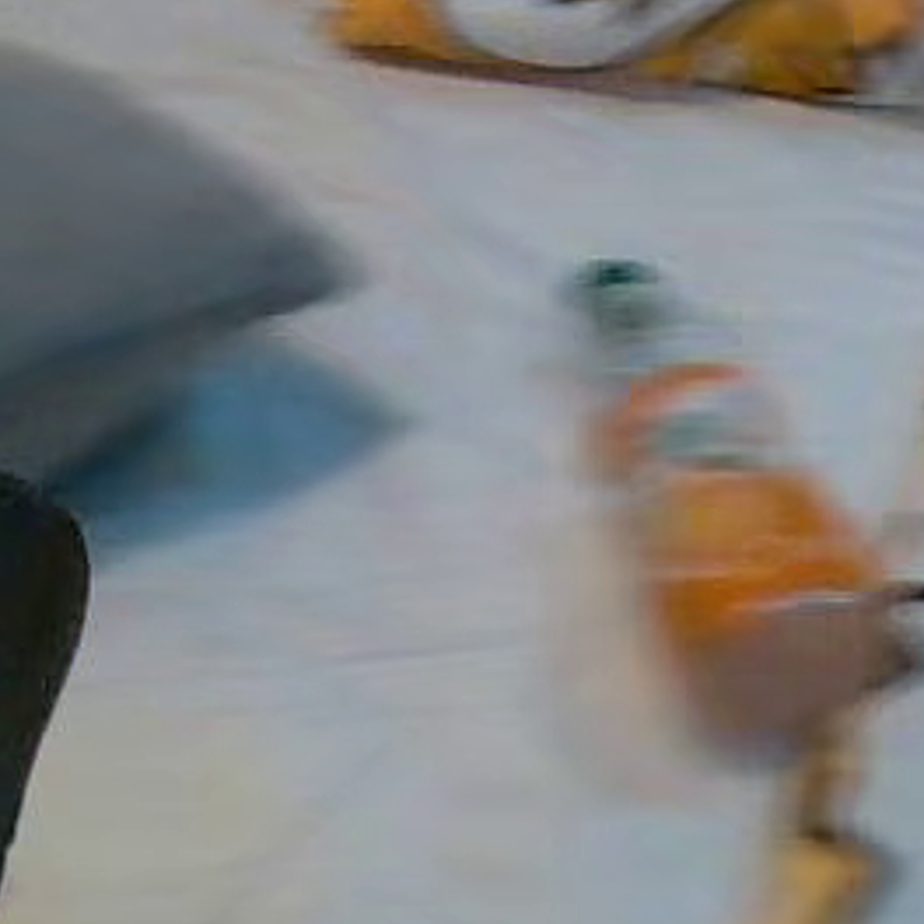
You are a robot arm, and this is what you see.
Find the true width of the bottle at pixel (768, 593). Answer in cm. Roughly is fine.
About 5 cm
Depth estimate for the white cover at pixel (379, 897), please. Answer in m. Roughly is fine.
About 0.36 m
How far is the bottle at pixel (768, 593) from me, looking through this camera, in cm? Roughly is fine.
About 35 cm
